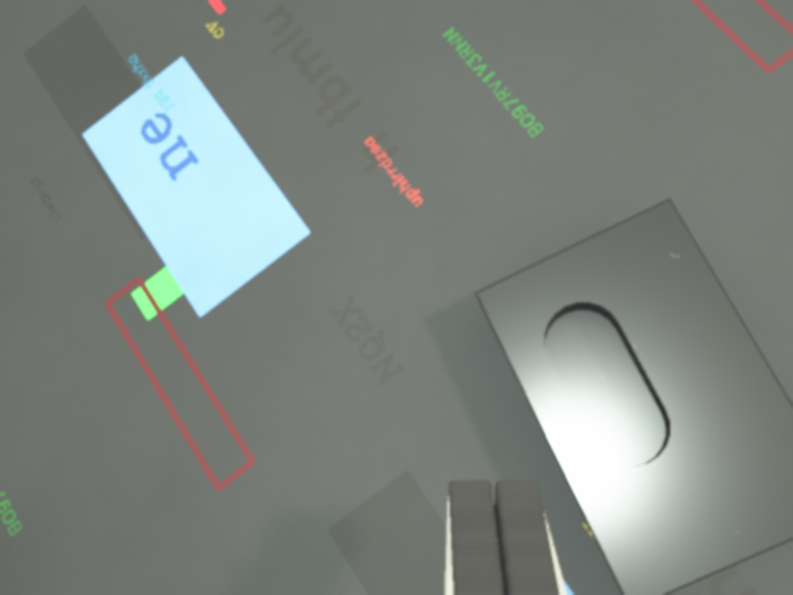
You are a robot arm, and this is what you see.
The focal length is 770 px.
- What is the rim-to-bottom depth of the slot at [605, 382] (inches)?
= 0.3
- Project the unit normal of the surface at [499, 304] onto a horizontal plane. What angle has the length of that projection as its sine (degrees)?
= 0
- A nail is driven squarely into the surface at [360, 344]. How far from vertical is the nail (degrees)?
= 0
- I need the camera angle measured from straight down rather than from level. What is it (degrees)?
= 17
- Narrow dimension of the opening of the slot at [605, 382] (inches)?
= 0.6
